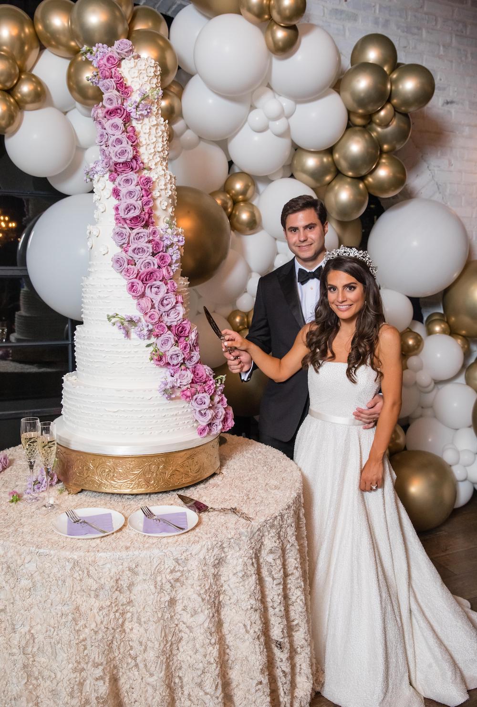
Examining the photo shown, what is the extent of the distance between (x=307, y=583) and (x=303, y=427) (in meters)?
0.74

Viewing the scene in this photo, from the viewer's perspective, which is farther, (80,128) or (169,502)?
(80,128)

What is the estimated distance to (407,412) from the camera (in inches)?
157

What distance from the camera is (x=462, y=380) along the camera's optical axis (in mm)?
4344

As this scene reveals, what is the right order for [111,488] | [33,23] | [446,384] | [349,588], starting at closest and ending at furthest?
[111,488] < [349,588] < [33,23] < [446,384]

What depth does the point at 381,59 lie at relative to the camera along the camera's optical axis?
3.37m

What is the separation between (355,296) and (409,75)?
169 centimetres

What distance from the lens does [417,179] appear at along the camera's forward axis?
4355mm

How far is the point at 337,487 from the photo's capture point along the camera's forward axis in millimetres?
2348

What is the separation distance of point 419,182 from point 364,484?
112 inches

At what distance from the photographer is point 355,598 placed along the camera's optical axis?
2217 millimetres

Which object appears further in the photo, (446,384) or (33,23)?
(446,384)

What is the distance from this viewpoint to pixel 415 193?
4.38 metres

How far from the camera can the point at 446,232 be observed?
3.55 metres

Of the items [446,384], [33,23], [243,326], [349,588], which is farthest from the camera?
[446,384]

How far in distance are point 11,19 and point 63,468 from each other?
7.01 ft

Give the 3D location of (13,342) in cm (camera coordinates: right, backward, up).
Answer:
(-138, -356, 7)

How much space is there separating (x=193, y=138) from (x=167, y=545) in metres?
2.35

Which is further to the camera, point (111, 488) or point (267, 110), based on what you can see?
point (267, 110)

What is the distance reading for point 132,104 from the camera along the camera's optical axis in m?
1.91

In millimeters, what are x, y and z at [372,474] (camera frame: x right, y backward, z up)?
(537, -2326, -484)

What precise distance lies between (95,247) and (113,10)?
137cm

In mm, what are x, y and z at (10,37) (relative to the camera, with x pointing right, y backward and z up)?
(-1066, -2715, 1474)
